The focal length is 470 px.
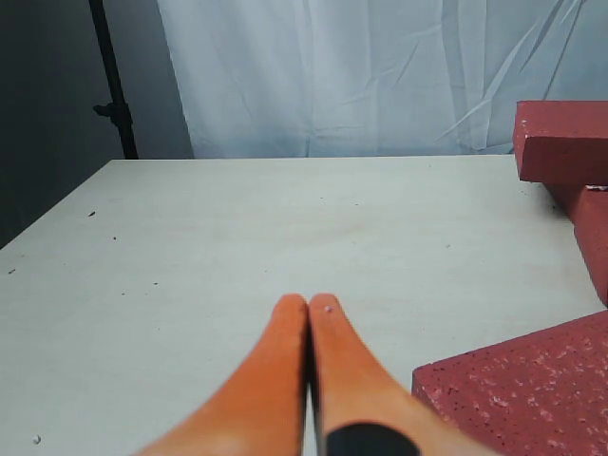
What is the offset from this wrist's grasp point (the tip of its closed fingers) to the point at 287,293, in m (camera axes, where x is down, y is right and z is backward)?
(0.047, -0.015, -0.308)

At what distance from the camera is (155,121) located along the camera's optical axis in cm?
79.0

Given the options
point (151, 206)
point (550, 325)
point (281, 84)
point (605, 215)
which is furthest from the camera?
point (281, 84)

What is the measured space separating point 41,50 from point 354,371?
86.2 cm

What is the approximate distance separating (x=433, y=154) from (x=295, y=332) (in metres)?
0.66

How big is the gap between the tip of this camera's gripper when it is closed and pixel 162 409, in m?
0.25

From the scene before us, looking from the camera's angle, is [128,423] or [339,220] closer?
[128,423]

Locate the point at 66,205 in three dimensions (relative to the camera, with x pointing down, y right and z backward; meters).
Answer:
(-0.002, -0.311, -0.620)

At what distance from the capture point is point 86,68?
0.78 m

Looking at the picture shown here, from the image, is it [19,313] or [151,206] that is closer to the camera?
[19,313]

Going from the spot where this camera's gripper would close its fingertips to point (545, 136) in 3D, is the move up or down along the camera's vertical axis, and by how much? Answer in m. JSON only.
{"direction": "up", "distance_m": 0.100}

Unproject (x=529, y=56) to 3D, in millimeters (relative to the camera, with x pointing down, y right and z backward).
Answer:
(-202, 305, -635)

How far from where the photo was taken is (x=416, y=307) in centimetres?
39.8

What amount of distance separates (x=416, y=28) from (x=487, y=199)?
255 millimetres

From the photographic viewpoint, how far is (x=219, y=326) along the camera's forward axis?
39.4 centimetres

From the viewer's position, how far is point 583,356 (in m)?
0.28

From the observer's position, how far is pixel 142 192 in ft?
2.10

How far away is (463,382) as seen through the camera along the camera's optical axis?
266 millimetres

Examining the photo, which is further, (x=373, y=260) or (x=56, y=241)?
(x=56, y=241)

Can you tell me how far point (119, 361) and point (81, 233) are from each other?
0.23 metres

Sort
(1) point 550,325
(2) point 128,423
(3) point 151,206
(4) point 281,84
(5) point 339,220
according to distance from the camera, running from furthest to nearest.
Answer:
(4) point 281,84 → (3) point 151,206 → (5) point 339,220 → (1) point 550,325 → (2) point 128,423

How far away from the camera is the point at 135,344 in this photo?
0.38 m

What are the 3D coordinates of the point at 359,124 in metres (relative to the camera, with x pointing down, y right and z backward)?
(-0.125, 0.087, -0.712)

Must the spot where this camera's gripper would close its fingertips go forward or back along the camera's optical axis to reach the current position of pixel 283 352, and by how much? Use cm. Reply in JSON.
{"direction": "back", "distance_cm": 3.3}

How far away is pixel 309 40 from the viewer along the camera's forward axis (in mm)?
667

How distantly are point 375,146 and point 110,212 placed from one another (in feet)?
1.29

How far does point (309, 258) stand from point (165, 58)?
0.45 metres
